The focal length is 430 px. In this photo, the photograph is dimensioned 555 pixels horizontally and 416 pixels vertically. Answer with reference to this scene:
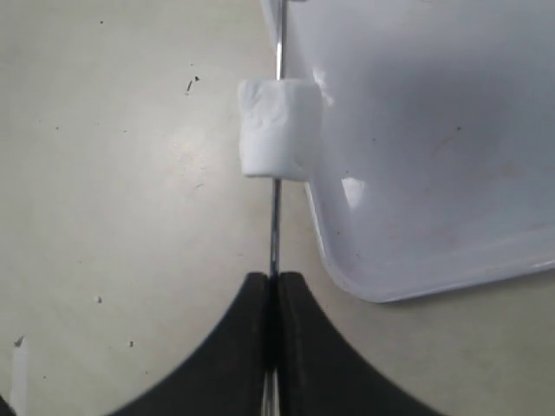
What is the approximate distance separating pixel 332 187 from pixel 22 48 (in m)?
0.39

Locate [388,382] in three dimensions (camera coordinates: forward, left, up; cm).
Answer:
(7.0, -1.8, -3.1)

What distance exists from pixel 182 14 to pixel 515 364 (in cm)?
32.4

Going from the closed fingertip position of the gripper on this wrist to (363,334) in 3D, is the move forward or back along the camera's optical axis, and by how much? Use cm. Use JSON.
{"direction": "forward", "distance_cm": 10.9}

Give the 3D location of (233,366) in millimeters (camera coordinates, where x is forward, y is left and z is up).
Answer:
(73, 7, -30)

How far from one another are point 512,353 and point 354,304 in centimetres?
7.6

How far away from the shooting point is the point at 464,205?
0.22 metres

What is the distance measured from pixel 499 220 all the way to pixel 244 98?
0.16 m

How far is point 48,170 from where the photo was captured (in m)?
0.39

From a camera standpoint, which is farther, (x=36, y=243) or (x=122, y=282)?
(x=36, y=243)

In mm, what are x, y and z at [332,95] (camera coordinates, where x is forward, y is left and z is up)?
(265, -35, 58)

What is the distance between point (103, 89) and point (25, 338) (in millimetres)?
219

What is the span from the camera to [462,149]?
22.1cm

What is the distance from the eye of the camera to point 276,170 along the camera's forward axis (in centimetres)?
9.5

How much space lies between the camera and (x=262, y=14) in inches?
12.01

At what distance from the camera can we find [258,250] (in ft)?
0.88

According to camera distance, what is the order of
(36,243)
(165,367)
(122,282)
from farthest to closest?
1. (36,243)
2. (122,282)
3. (165,367)

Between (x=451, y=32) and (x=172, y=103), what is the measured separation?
0.20 m

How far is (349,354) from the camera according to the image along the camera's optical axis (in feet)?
0.26

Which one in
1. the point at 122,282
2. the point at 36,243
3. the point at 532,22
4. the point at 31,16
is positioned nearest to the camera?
the point at 532,22

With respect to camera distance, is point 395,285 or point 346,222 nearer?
point 395,285

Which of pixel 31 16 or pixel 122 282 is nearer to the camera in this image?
pixel 122 282

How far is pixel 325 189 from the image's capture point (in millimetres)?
254

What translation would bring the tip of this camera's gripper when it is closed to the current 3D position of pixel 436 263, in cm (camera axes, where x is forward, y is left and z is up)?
(9.6, -8.1, -0.5)

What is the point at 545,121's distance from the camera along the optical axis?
0.674 ft

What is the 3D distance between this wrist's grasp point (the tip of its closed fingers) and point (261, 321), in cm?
3.2

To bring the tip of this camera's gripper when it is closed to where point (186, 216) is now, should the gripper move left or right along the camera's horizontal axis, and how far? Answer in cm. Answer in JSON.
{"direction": "left", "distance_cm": 6.3}
